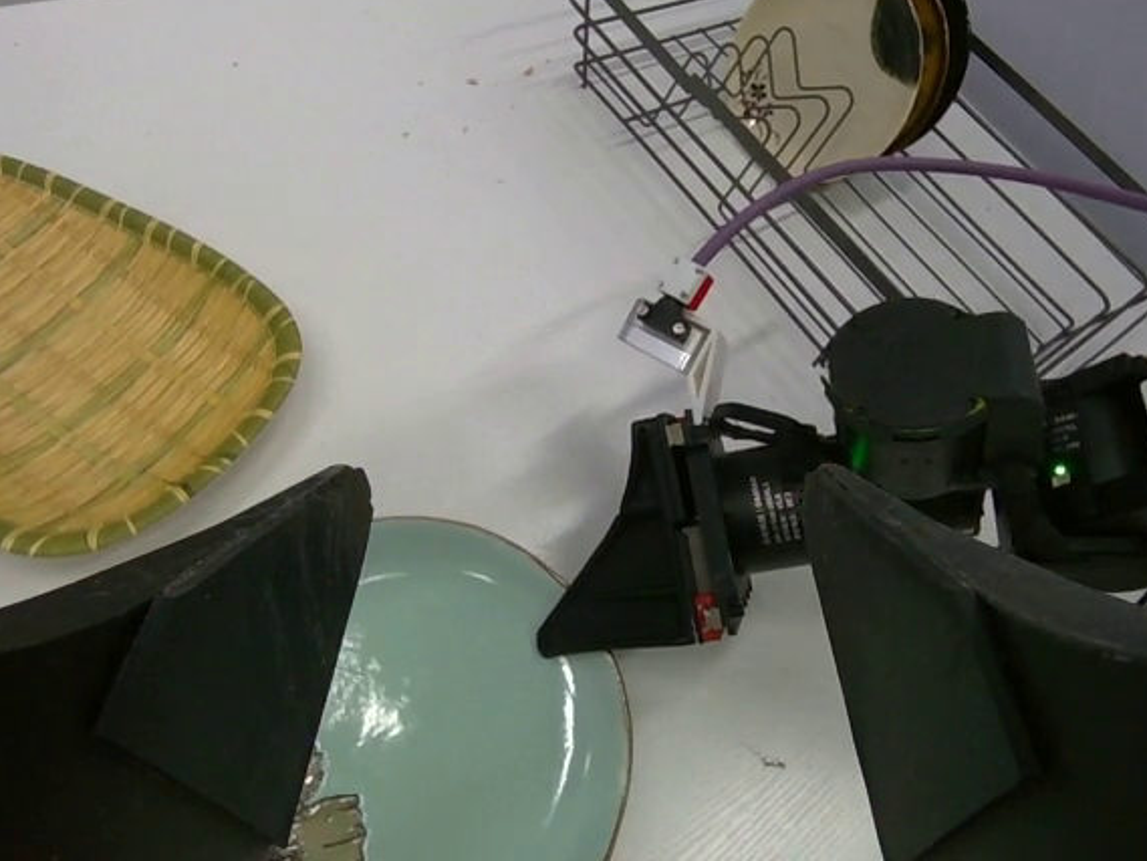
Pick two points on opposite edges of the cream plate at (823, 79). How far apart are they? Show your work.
Real size ~ 14.8 cm
Opposite edges: (726, 84), (921, 39)
Size in the image = sqrt((921 - 726)**2 + (84 - 39)**2) = 200 px
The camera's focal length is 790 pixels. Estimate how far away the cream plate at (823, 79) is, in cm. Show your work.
Depth = focal length * real size / size in the image = 790 * 14.8 / 200 = 58.5 cm
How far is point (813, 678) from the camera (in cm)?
41.6
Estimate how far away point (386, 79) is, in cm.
54.8
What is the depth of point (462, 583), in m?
0.384
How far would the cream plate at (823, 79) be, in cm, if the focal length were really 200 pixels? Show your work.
Depth = focal length * real size / size in the image = 200 * 14.8 / 200 = 14.8 cm
